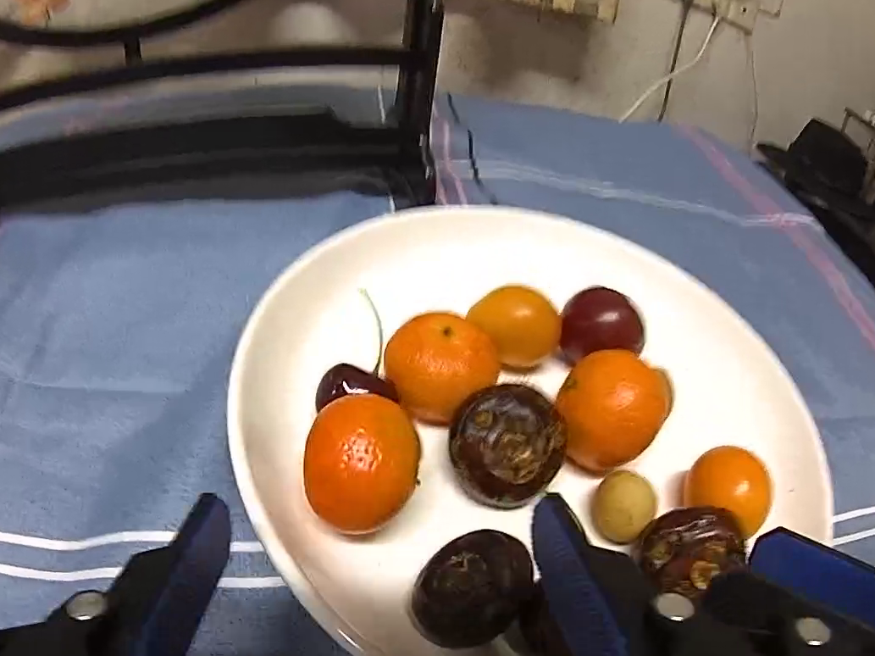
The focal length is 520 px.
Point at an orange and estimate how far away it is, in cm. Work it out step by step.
Pixel: (361, 462)
Opposite edges: (350, 535), (370, 394)
Span in the image = √((370 - 350)² + (535 - 394)²) = 142 px
Physical span ≈ 4.3 cm
Depth = focal length · physical span / span in the image = 520 · 4.3 / 142 = 15.7 cm
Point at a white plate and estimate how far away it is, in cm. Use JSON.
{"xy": [767, 356], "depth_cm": 21.1}
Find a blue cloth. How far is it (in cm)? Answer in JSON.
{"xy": [47, 356], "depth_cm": 21.8}
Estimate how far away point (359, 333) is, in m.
0.228
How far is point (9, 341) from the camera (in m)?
0.218
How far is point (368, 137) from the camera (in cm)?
29.6
